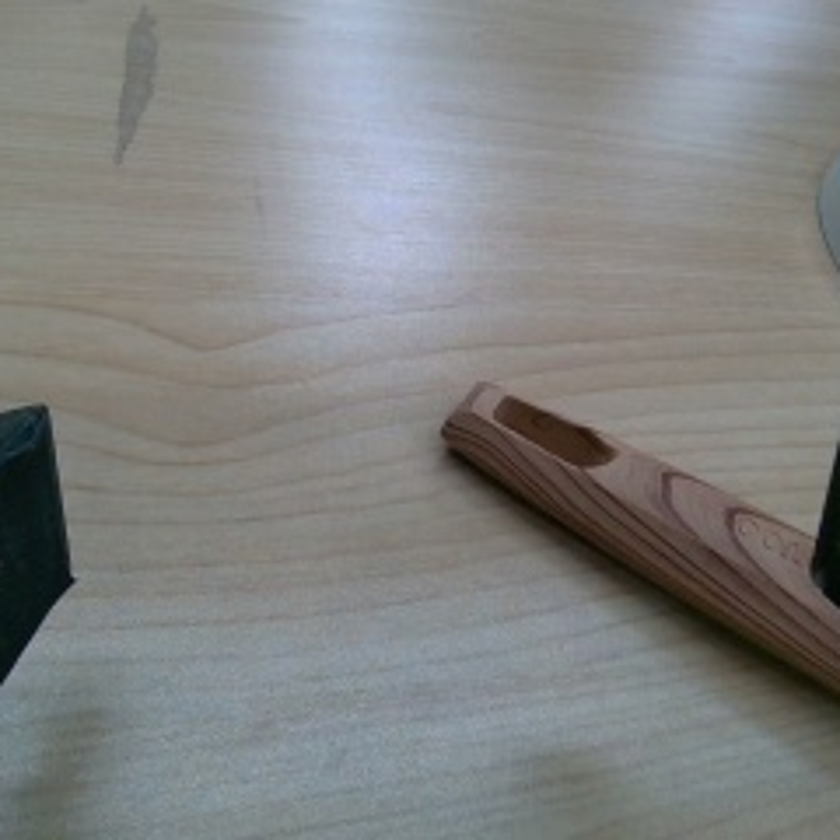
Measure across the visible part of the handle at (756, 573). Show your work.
Actual size ≈ 2.0 cm
Edge pixels: (725, 626), (784, 527)
Apparent size = √((784 − 725)² + (626 − 527)²) = 115 px
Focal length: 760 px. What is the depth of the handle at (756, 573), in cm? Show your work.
Distance from the camera = focal length × actual size ÷ apparent size = 760 × 2.0 ÷ 115 = 13.2 cm
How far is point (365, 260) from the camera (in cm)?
18.7
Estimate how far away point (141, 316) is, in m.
0.163
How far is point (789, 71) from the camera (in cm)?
31.4
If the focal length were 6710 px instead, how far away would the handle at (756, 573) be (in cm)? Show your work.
Distance from the camera = focal length × actual size ÷ apparent size = 6710 × 2.0 ÷ 115 = 116.7 cm
